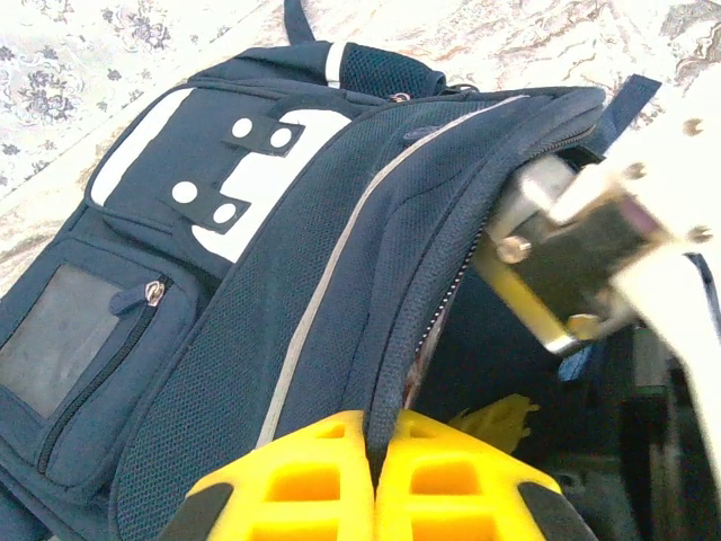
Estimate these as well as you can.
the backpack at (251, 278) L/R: left
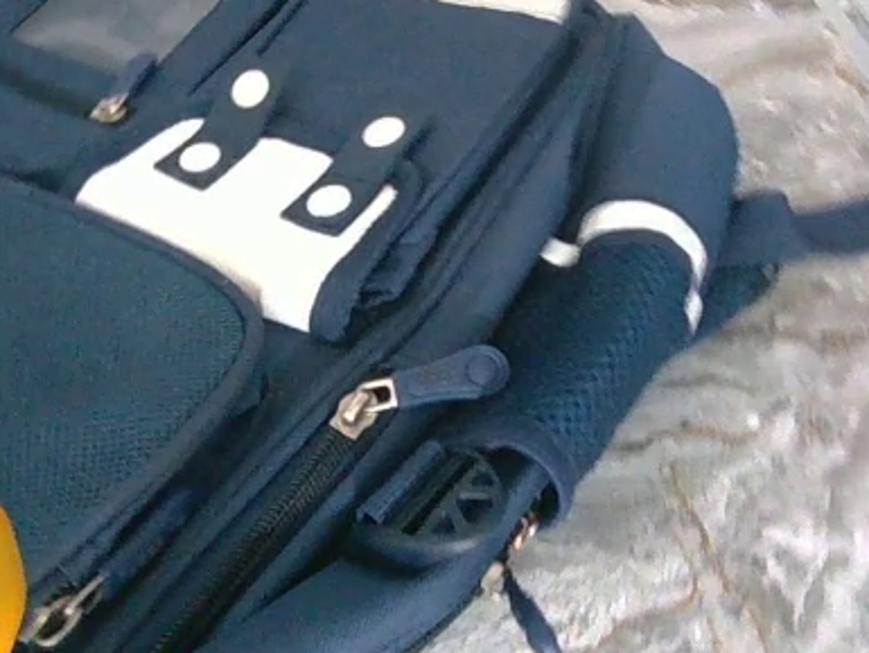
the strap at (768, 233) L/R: right
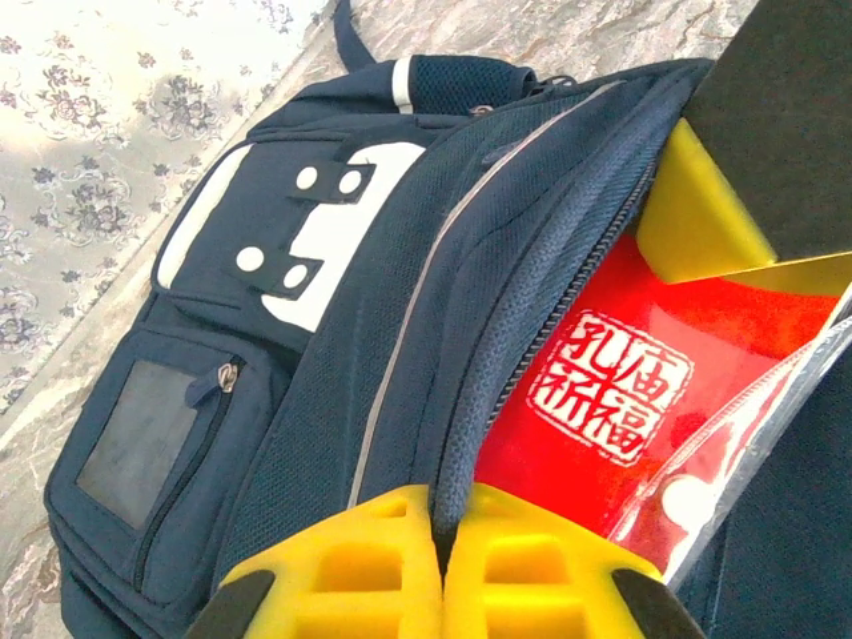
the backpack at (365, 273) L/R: left
